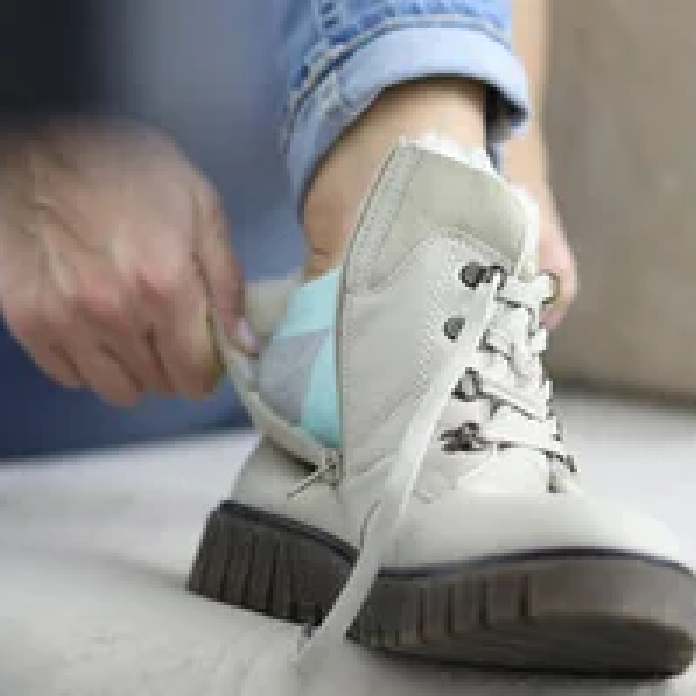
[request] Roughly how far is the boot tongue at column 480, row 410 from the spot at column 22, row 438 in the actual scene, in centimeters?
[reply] Approx. 44.8 centimeters
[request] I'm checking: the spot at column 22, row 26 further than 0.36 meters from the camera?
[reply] Yes
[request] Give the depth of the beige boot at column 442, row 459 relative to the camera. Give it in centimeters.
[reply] Approx. 129.8 centimeters
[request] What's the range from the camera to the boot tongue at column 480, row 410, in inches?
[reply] Approx. 51.6 inches
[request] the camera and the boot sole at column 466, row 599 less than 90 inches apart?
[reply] Yes
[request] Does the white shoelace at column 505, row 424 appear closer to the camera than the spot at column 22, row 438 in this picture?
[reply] Yes
